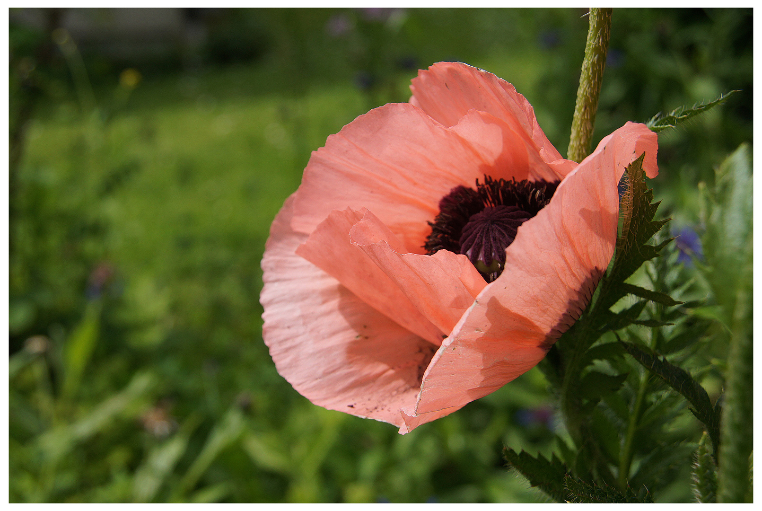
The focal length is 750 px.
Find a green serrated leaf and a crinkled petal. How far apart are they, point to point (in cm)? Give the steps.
Green serrated leaf: at (631, 236), depth ≈ 22.0 cm
Crinkled petal: at (538, 278), depth ≈ 21.2 cm
Gap across the image ≈ 3.1 cm
Depth gap = 22.0 - 21.2 = 0.8 cm
Distance = sqrt(gap across the image^2 + depth gap^2) = sqrt(3.1^2 + 0.8^2) = 3.2 cm
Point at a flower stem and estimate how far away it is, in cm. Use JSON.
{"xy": [590, 82], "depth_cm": 22.7}
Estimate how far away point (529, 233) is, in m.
0.204
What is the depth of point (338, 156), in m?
0.271
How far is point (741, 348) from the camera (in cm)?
15.7
